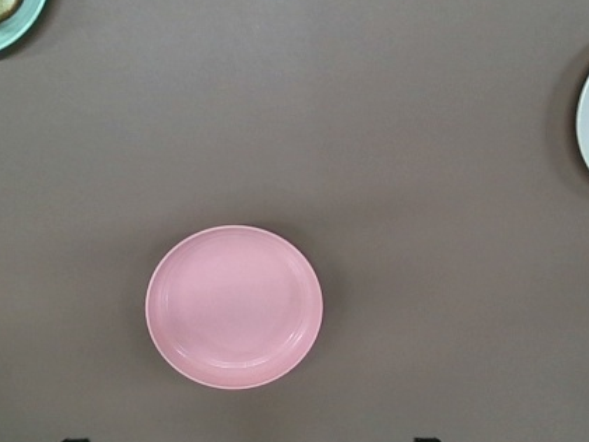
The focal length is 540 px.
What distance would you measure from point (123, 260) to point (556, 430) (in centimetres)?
60.1

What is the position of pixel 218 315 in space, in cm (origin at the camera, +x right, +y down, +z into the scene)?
(-8.8, 11.0, 62.5)

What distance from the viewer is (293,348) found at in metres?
0.630

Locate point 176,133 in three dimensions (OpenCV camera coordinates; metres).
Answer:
(-0.125, -0.092, 0.577)

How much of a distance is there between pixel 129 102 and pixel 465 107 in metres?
0.360

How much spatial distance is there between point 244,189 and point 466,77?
0.885ft

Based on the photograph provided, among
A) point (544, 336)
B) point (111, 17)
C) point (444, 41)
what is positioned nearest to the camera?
point (111, 17)

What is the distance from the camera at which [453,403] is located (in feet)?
2.257

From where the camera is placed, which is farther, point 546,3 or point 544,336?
point 544,336

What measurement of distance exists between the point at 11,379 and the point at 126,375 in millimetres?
132

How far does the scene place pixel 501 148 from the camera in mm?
617

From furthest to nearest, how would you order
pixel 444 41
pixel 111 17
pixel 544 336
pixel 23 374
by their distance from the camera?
pixel 544 336 > pixel 23 374 > pixel 444 41 > pixel 111 17

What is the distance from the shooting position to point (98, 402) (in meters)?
0.638

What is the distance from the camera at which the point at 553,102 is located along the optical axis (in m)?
0.610

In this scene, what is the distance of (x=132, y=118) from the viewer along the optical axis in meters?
0.568

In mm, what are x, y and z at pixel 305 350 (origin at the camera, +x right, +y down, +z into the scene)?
(13, 150, 623)

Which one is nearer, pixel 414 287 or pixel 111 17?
pixel 111 17

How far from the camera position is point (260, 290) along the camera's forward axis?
0.623m

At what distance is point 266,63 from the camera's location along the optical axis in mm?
570

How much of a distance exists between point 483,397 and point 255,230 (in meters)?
0.376

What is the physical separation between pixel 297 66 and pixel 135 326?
344mm

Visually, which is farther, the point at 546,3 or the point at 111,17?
the point at 546,3

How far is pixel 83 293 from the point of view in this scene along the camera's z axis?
0.606 m
